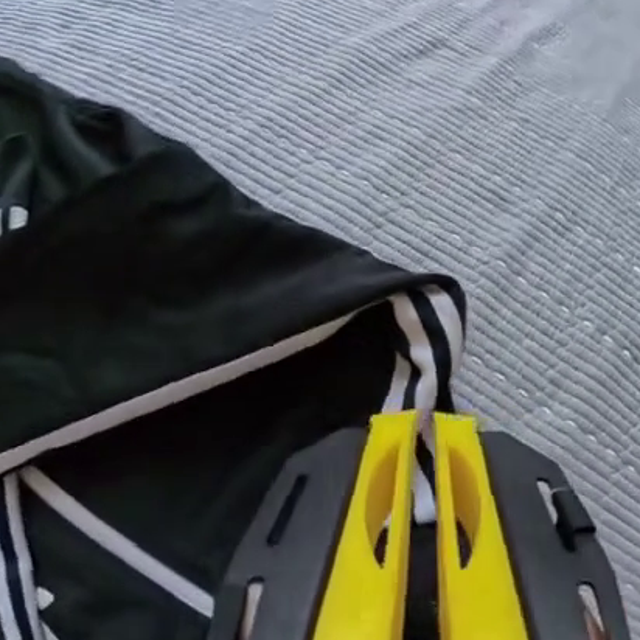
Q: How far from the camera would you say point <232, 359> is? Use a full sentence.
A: The camera sees point <232, 359> at a depth of 22.8 centimetres.
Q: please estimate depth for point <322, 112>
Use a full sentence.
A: The camera depth at point <322, 112> is 33.6 centimetres.
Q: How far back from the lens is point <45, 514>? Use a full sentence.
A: Measured from the camera, point <45, 514> is 21.4 centimetres away.
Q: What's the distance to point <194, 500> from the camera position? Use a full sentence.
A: In camera coordinates, point <194, 500> has a depth of 21.3 centimetres.
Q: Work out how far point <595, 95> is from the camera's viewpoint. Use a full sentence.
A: From the viewpoint of this photo, point <595, 95> is 35.0 centimetres away.
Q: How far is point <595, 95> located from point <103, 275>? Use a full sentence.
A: Taking depth into account, point <595, 95> and point <103, 275> are 44.5 centimetres apart.
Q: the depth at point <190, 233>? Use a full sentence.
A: The estimated depth of point <190, 233> from the camera is 25.8 centimetres.
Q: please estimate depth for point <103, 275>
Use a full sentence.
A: The camera depth at point <103, 275> is 25.6 centimetres.
